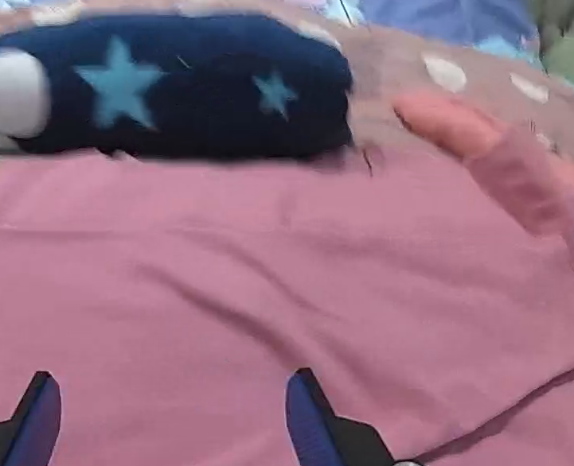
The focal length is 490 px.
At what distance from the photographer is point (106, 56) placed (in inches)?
10.60

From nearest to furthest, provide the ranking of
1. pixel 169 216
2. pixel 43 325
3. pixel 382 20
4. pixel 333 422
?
pixel 333 422 < pixel 43 325 < pixel 169 216 < pixel 382 20

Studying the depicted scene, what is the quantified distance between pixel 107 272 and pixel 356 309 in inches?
4.11

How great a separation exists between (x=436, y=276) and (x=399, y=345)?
5.5 centimetres

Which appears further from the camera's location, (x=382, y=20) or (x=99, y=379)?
(x=382, y=20)

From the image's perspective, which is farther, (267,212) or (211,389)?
(267,212)

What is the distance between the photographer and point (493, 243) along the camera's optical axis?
10.61 inches

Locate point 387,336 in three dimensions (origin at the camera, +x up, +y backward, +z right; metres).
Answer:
(-0.042, -0.200, 0.043)

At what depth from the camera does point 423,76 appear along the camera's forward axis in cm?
57.5

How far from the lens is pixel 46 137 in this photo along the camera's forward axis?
281mm

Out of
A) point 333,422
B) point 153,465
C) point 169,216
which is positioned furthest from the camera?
point 169,216

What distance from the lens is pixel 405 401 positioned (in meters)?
0.178

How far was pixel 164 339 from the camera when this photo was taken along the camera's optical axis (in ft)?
0.554

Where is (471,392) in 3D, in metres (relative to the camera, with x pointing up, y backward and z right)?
(-0.064, -0.188, 0.080)

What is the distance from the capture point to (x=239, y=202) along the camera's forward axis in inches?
9.45

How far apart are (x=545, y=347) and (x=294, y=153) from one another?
186 mm

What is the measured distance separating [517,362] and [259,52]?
21.9 centimetres

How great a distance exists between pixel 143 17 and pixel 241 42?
0.226ft

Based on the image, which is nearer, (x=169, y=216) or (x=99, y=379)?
(x=99, y=379)

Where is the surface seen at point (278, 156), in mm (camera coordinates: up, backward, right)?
(47, -303, -5)

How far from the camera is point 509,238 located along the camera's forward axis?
0.911ft

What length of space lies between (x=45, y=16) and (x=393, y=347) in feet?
1.754

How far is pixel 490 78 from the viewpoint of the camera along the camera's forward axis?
2.131 ft
